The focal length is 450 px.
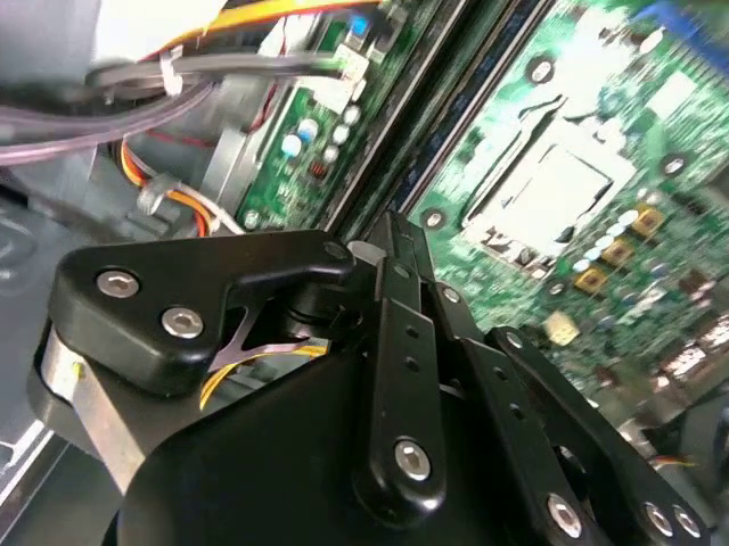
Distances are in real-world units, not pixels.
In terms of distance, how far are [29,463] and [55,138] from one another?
4.14 inches

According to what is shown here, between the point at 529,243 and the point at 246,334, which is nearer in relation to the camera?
the point at 246,334

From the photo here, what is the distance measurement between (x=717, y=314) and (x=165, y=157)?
28.7 cm

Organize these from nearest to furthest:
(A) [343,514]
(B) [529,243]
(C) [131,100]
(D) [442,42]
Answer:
1. (A) [343,514]
2. (C) [131,100]
3. (D) [442,42]
4. (B) [529,243]

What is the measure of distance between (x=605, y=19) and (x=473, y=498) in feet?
0.58

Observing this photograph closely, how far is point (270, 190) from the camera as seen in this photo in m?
0.21

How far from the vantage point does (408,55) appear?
17.4cm

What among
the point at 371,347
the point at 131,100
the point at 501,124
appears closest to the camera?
the point at 371,347

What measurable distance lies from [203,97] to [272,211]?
7.2 centimetres

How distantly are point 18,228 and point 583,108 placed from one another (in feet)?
0.84

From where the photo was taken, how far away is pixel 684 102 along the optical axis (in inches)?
7.15

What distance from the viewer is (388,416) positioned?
7.0 cm

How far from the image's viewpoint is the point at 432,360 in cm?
9.0

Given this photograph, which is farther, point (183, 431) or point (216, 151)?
point (216, 151)

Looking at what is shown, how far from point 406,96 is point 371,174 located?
0.04 meters

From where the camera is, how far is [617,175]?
0.633 ft

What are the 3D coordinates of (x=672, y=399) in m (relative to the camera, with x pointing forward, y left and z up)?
(0.233, -0.162, -0.068)

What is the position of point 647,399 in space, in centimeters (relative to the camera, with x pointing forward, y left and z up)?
(22.6, -14.4, -6.6)

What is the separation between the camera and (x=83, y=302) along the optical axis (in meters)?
0.07

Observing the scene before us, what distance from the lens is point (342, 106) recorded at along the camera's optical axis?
165 mm

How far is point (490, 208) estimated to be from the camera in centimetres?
20.4

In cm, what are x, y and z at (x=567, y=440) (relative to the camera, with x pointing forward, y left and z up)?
(10.1, -4.6, -3.9)

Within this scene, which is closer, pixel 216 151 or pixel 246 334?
pixel 246 334
